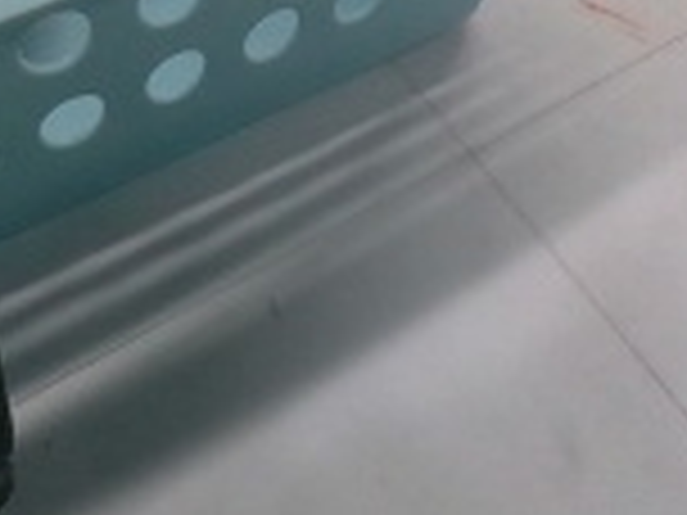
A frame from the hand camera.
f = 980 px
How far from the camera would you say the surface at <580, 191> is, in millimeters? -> 160 mm from the camera.
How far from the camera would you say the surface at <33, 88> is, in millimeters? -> 121 mm from the camera.
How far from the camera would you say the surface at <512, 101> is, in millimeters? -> 168 mm from the camera.
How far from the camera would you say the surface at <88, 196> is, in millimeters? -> 150 mm from the camera.
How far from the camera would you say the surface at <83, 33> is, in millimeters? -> 118 mm from the camera.
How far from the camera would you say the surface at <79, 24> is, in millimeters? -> 117 mm from the camera.
